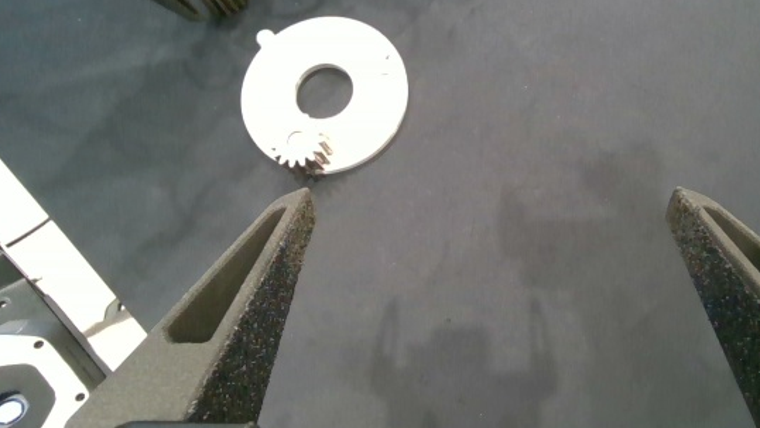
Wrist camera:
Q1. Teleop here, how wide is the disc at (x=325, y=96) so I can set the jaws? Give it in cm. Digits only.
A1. 13.7

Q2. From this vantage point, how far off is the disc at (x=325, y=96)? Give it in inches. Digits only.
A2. 15.1

